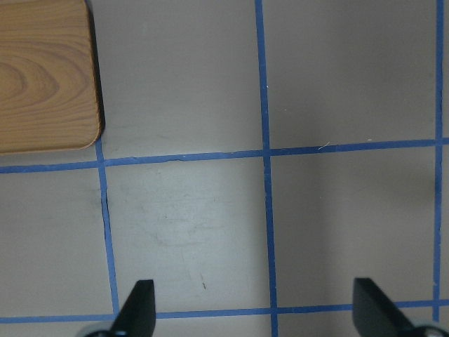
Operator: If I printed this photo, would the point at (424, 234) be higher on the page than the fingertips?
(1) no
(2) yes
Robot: 2
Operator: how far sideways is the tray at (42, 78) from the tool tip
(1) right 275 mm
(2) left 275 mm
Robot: 2
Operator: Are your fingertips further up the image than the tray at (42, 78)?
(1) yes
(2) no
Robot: 2
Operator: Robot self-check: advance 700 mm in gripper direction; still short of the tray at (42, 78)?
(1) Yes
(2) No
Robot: 2
